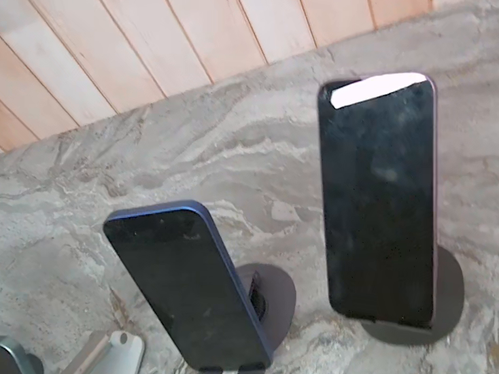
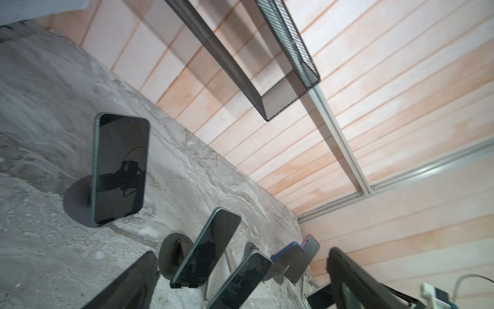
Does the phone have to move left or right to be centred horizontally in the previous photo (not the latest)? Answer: Left.
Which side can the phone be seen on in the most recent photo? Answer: Left.
